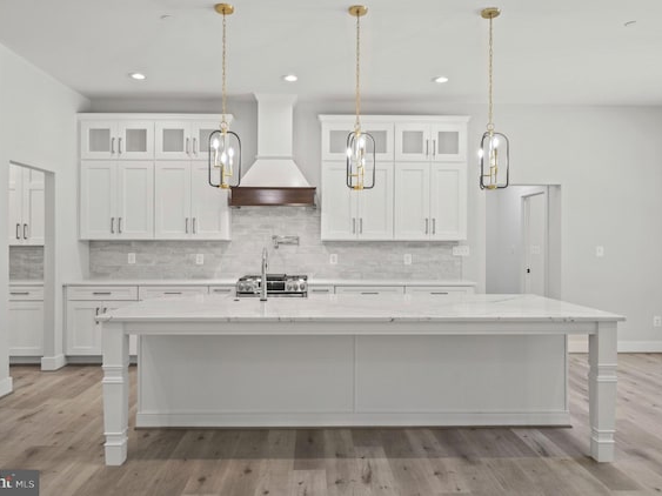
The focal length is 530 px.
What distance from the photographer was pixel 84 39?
4.21m

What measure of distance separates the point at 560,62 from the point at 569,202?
1.92 metres

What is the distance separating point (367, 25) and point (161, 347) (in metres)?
2.69

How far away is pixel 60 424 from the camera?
12.0 feet

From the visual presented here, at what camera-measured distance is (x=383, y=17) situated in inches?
149

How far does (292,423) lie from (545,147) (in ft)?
14.3

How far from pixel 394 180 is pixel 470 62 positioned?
1491mm

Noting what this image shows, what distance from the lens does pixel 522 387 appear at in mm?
3545

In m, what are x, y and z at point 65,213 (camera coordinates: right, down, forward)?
(-2.69, -0.35, 5.43)

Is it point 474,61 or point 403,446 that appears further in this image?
point 474,61

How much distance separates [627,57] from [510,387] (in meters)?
3.03

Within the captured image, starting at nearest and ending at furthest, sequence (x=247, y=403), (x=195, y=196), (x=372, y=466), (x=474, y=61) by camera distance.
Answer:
(x=372, y=466)
(x=247, y=403)
(x=474, y=61)
(x=195, y=196)

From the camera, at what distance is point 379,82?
5270 mm

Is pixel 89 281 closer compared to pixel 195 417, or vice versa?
pixel 195 417

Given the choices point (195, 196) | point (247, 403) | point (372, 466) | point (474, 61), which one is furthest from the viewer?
point (195, 196)

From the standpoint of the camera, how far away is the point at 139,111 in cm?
595

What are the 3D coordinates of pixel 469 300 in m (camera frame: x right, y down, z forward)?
(0.97, 0.36, 3.72)

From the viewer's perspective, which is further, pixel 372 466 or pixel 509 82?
pixel 509 82

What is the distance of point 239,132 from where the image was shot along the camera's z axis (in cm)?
600

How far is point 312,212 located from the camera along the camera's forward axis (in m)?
6.00

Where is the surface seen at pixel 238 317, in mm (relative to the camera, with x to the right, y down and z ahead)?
(-505, 380, 2912)

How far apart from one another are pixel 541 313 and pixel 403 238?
2763 mm

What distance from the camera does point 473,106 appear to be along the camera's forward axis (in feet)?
19.9
